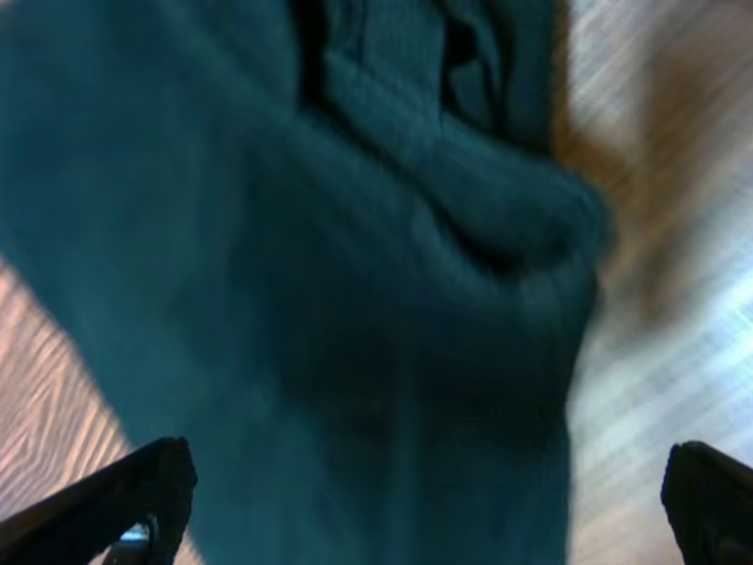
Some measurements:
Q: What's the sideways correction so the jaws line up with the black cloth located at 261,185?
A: Maybe 0.042 meters left.
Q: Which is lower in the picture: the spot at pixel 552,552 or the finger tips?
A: In the picture, the spot at pixel 552,552 appears lower than the finger tips.
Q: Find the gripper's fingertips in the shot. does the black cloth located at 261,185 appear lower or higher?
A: The black cloth located at 261,185 is higher in the shot.
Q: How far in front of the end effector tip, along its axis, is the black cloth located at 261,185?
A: 0.054 meters along the approach axis.
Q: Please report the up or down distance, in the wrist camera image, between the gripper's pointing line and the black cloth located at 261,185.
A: 0.040 meters up in the wrist view.
